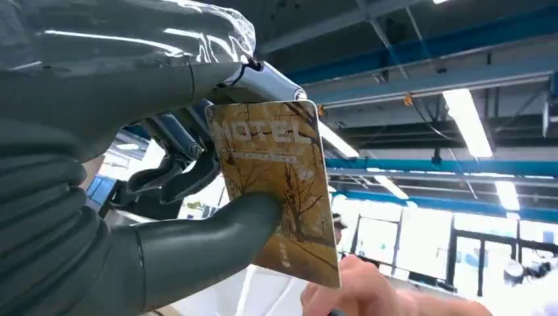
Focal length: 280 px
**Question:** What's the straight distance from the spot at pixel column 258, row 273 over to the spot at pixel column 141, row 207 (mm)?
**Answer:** roughly 651 mm

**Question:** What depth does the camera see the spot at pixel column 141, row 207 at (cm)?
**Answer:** roughly 96.9 cm

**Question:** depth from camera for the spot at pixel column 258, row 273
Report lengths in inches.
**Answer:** roughly 19.7 in

